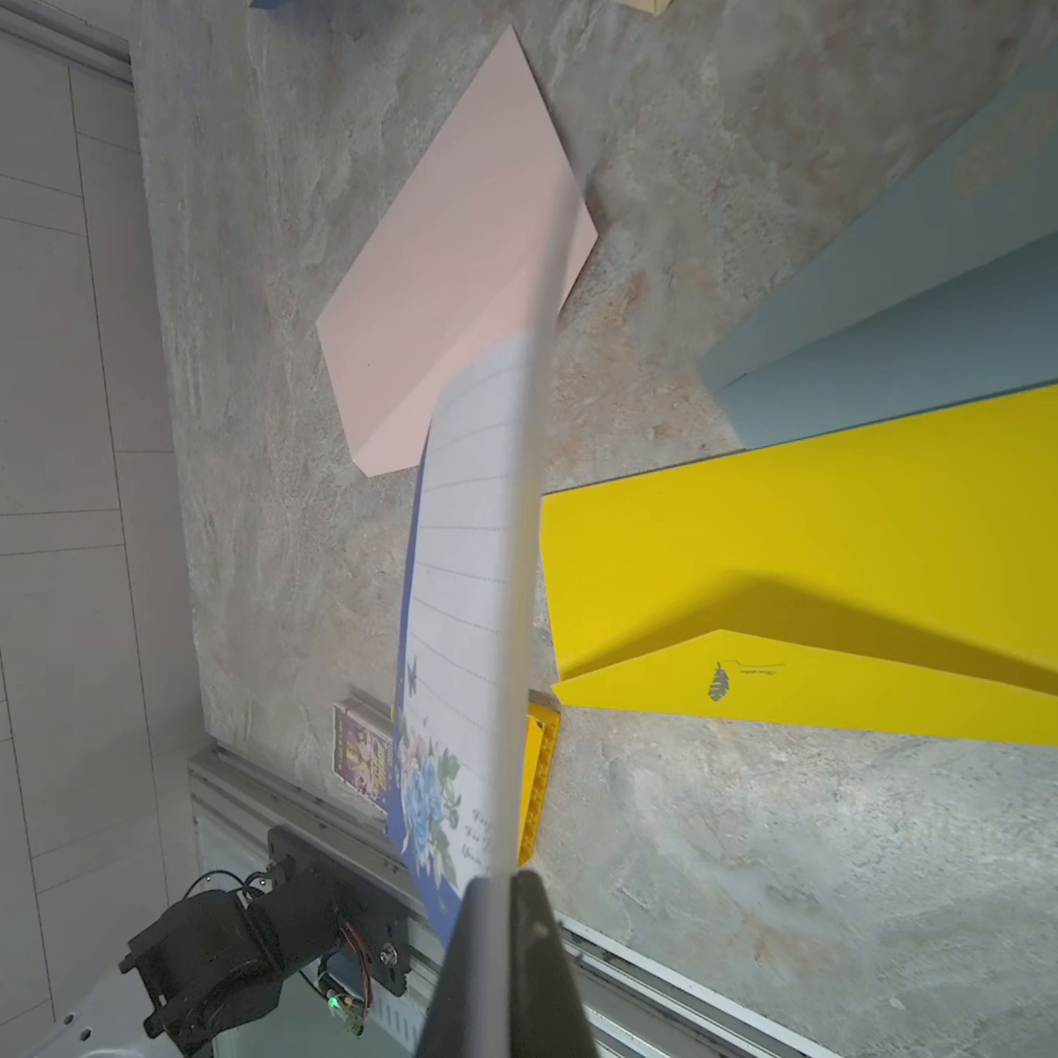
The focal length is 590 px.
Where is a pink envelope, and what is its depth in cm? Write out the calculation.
Position in the image: (434, 292)
Endpoints: (346, 440), (551, 123)
Size in the image = sqrt((551 - 346)**2 + (440 - 123)**2) = 378 px
True size ~ 22.7 cm
Distance = focal length * true size / size in the image = 590 * 22.7 / 378 = 35.4 cm
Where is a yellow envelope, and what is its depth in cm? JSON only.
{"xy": [869, 578], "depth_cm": 23.0}
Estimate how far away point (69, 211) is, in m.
0.634
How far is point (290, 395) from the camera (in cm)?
49.1
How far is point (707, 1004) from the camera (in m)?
0.302
